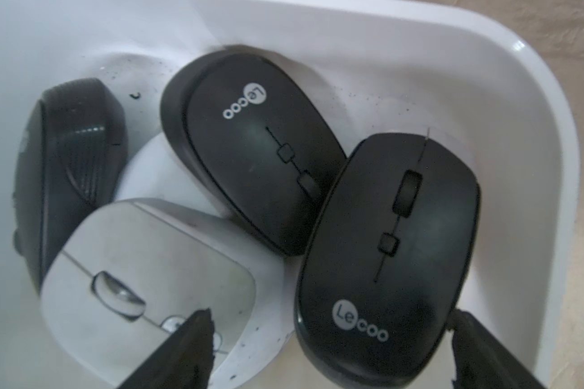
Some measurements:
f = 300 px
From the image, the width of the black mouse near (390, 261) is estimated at 5.6 cm.
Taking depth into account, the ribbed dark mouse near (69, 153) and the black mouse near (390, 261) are 14.0 cm apart.
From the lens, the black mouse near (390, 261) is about 10.9 cm away.
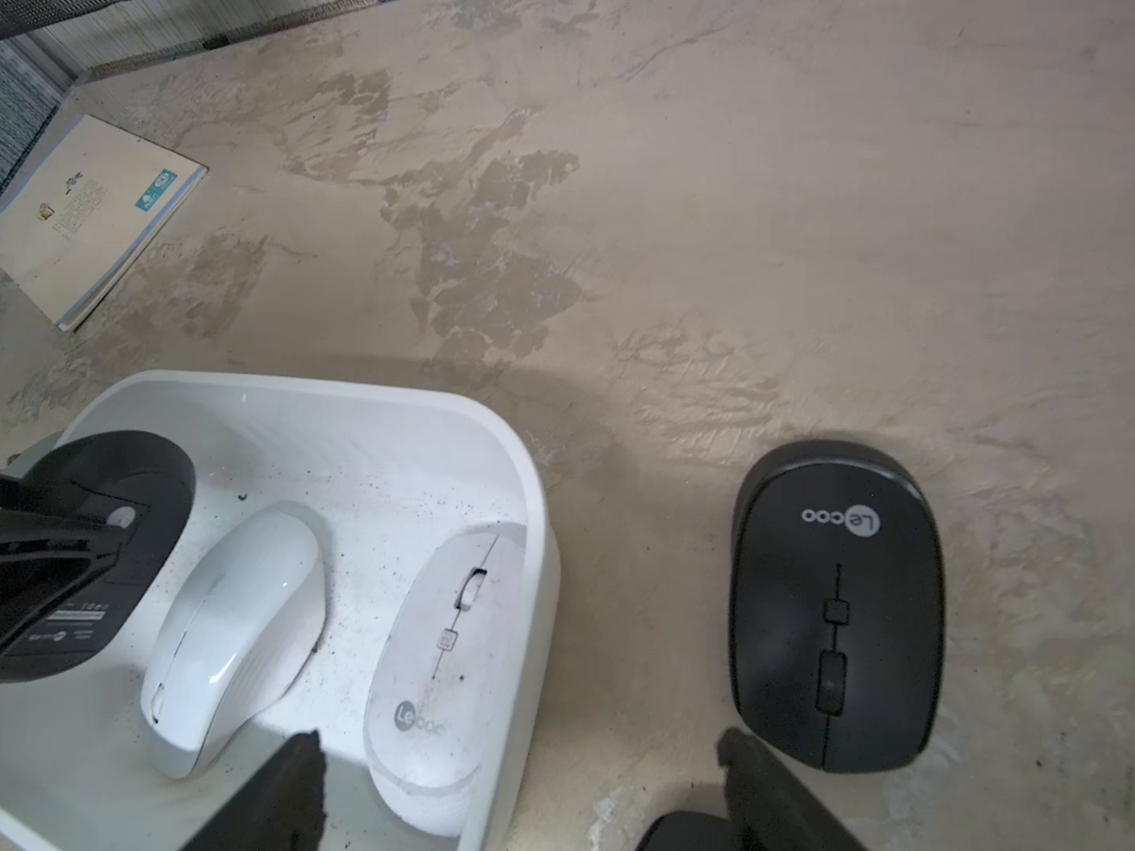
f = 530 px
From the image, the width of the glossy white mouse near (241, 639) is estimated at 6.2 cm.
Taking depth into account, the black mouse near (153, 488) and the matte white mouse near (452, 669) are 13.2 cm apart.
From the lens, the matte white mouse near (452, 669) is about 18.7 cm away.
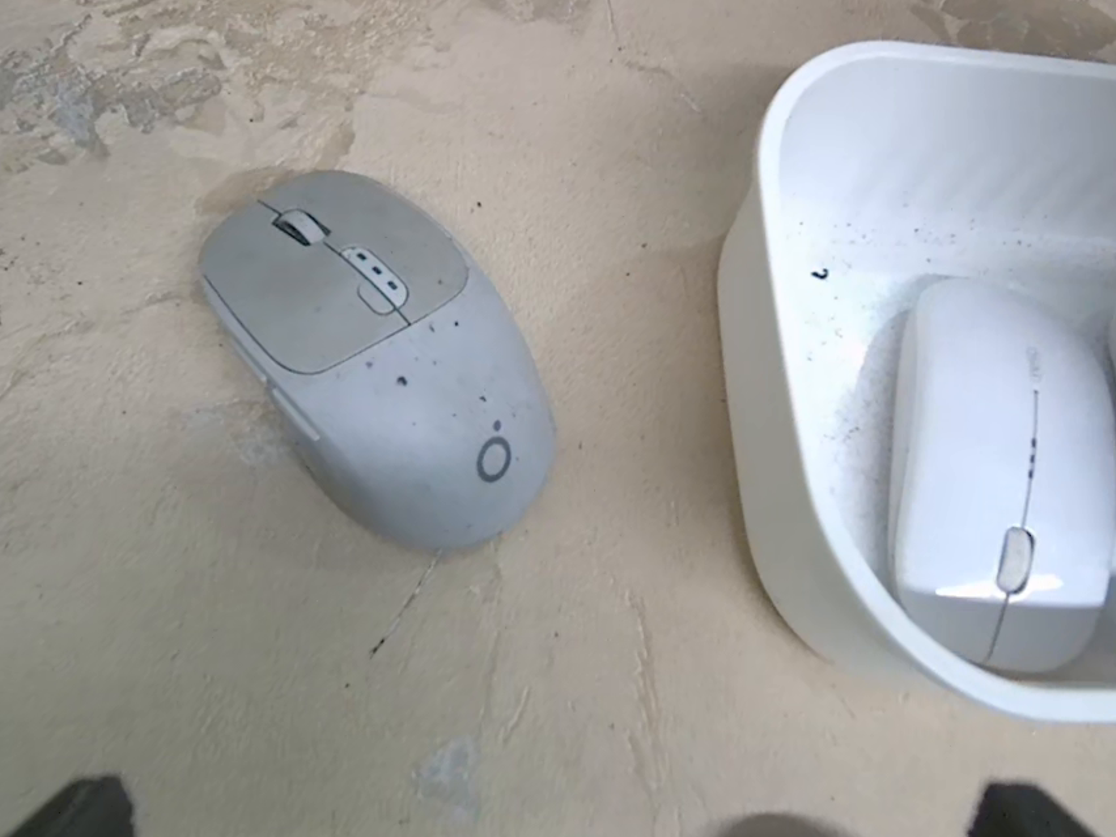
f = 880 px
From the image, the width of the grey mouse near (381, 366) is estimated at 6.0 cm.
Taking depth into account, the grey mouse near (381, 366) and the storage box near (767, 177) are 10.2 cm apart.
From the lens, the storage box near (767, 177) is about 21.4 cm away.
